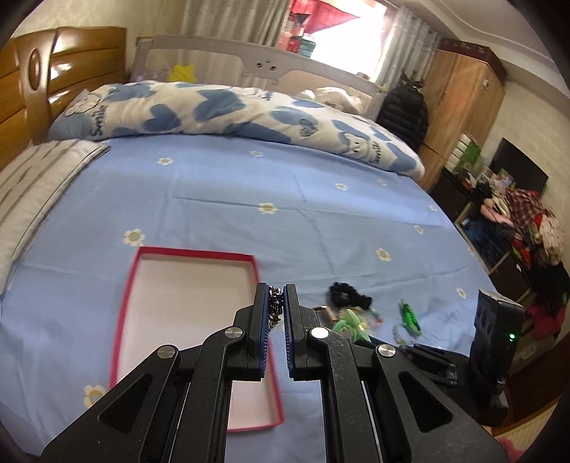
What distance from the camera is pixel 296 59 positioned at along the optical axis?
1154 millimetres

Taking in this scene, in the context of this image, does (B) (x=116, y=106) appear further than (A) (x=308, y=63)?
No

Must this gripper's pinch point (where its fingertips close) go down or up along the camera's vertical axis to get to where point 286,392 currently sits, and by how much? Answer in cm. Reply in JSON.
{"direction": "down", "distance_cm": 18.2}

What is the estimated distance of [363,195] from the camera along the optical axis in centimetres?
75.6

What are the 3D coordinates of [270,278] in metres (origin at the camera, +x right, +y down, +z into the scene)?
(-0.008, 0.080, 0.397)

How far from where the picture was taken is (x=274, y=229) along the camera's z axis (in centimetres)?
49.4

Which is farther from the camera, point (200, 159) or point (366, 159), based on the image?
point (366, 159)

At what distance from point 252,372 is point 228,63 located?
165.6cm

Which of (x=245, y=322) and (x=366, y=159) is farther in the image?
(x=366, y=159)

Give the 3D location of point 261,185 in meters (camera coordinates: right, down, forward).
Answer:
(-0.039, -0.140, 0.612)

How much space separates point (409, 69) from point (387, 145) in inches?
64.41

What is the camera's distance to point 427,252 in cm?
61.4

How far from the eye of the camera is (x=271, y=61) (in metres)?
1.16

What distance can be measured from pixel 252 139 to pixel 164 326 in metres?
0.76

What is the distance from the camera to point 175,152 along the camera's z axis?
2.062ft

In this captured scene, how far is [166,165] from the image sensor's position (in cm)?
56.6

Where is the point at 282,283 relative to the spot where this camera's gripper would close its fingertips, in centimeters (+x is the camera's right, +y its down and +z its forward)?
(1.4, 5.4, 26.6)

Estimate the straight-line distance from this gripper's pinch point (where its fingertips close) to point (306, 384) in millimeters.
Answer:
227

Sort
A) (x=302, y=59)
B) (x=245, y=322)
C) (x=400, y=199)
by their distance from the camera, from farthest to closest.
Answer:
1. (x=302, y=59)
2. (x=400, y=199)
3. (x=245, y=322)

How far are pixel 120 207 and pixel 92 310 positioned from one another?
0.836 feet

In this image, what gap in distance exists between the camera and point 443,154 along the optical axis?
161.3 cm

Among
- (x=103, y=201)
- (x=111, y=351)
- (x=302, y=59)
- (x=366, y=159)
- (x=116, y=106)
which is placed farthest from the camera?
(x=302, y=59)

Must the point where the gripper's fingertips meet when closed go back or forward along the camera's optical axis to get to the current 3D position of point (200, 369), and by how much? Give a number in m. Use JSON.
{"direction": "back", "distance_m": 0.074}

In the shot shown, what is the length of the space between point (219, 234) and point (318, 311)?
9.65 inches

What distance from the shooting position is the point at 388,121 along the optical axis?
186.9cm

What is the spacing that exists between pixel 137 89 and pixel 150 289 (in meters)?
0.85

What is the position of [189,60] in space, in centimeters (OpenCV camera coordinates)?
(-59.2, -120.7, 107.6)
